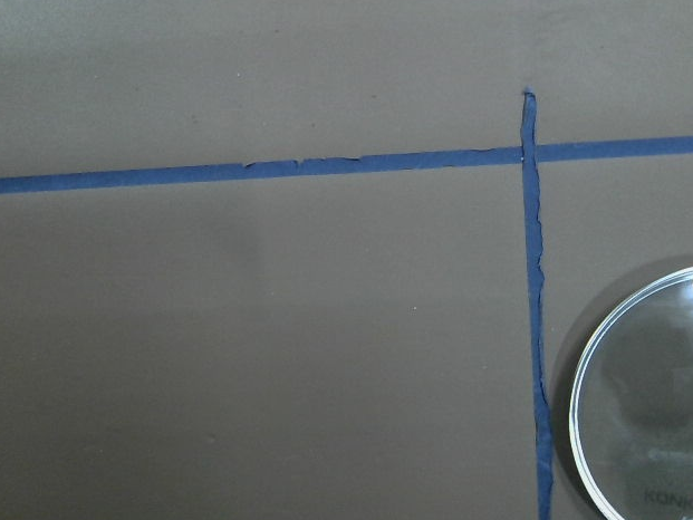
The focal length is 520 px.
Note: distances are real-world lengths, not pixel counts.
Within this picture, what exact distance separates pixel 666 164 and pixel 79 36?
35.7 cm

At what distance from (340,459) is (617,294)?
189mm

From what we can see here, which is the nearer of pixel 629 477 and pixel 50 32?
pixel 629 477

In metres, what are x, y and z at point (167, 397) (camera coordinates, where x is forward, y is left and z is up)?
(0.315, 0.109, -0.084)

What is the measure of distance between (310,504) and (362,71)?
260 mm

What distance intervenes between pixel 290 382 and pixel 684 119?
0.28 metres

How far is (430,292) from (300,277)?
0.08 m

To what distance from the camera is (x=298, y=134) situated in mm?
310

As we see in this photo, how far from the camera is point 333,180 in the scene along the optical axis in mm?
309

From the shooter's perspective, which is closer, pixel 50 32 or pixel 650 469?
pixel 650 469

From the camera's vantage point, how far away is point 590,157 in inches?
11.85

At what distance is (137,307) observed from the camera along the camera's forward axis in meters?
0.32

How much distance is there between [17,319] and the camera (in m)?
0.32

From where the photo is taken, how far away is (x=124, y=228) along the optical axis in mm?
316

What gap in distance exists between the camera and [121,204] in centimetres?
31.6

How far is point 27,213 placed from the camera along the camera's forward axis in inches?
12.57

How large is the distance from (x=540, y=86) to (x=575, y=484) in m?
0.23

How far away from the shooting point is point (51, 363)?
31.8 cm

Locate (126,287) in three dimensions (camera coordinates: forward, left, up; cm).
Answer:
(31.6, 13.4, -1.7)

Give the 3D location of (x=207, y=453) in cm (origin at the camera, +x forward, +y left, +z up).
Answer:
(31.3, 8.5, -11.7)
